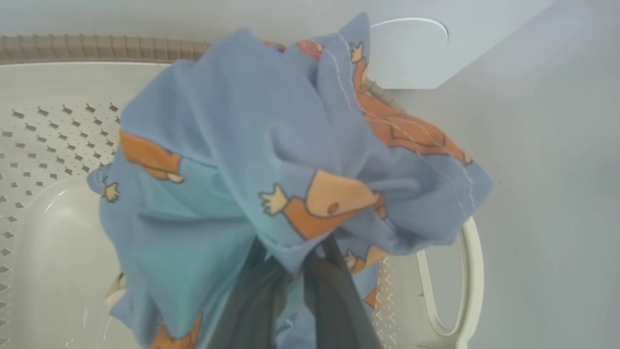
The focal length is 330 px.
what's the real distance point (20, 264) to point (34, 339)
Don't use digits. -> Five centimetres.
Using depth, how far is point (568, 247) from point (589, 252)? Don't use digits. -> Three centimetres.
Estimate how far from the lens point (568, 247) is. Don't use digits. -> Forty-two centimetres.
What is the depth value of point (20, 264)? Don't use digits. -> Twenty-one centimetres.
Tell me how far into the scene point (34, 339) sits, measured from the camera. Don't use digits. -> Twenty-two centimetres.
depth check: point (98, 316) vs point (589, 252), which is farther -> Point (589, 252).
